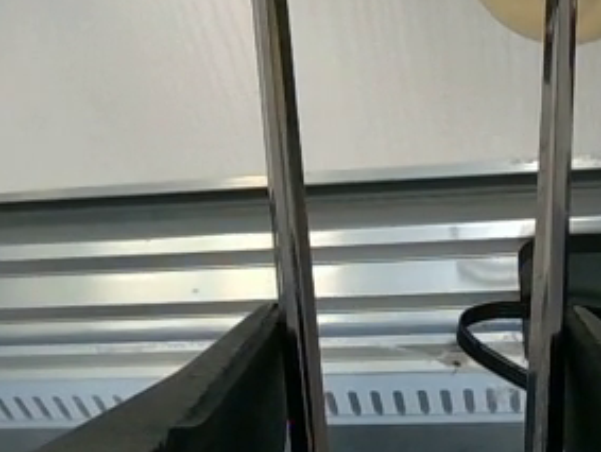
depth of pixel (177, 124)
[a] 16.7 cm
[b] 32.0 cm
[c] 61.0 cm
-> [b] 32.0 cm
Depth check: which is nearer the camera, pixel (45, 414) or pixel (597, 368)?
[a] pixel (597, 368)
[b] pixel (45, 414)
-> [a] pixel (597, 368)
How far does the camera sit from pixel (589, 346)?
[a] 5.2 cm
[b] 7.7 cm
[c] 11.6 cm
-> [c] 11.6 cm
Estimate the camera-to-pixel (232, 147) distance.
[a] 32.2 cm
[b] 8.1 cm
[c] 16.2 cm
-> [a] 32.2 cm
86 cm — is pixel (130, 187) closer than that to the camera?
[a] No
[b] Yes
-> [b] Yes
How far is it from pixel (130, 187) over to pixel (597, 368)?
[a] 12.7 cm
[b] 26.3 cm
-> [b] 26.3 cm
